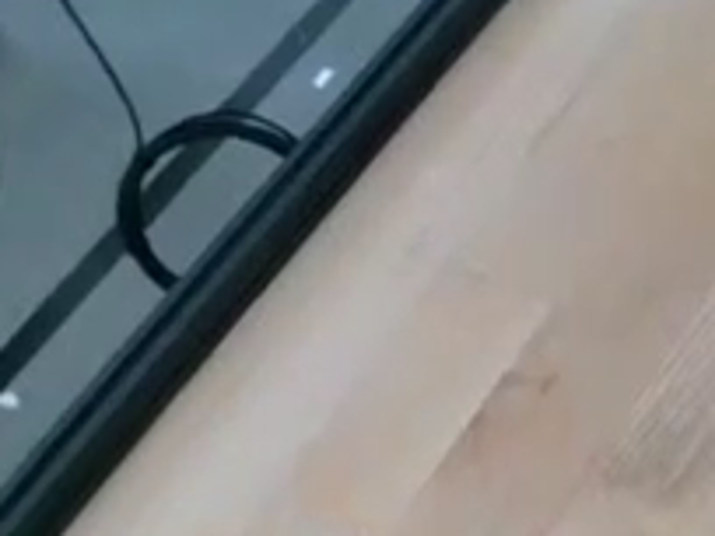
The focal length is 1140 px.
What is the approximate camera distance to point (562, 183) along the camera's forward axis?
0.427 m

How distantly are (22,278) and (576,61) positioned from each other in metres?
1.592

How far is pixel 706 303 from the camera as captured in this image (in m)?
0.370

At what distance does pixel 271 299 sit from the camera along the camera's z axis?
0.445 m

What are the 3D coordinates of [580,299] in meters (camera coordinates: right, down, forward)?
(0.078, 0.011, 0.391)

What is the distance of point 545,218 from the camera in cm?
42.0

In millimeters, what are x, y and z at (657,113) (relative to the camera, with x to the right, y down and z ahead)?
(115, -58, 432)

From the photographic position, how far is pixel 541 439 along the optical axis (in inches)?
14.23

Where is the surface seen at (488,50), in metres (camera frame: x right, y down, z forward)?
(0.057, -0.091, 0.490)

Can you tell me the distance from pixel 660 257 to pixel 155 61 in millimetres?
1903

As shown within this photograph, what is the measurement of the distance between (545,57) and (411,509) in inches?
8.16

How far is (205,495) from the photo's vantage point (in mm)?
399

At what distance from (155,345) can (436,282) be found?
4.24 inches

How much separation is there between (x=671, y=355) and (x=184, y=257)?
1316 millimetres

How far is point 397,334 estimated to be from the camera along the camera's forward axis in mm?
411

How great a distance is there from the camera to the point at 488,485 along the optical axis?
0.358 meters

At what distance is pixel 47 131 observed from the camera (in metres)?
2.166

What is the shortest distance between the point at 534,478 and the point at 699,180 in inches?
5.08
